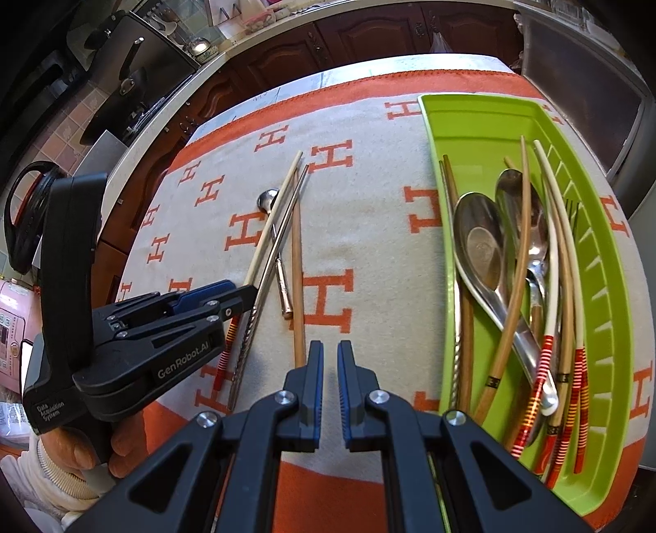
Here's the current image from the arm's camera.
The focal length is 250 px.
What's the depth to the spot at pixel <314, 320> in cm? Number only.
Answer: 17.2
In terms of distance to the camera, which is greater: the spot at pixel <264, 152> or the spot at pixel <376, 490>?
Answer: spot at pixel <264, 152>
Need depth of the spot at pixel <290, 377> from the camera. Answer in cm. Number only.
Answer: 9.4
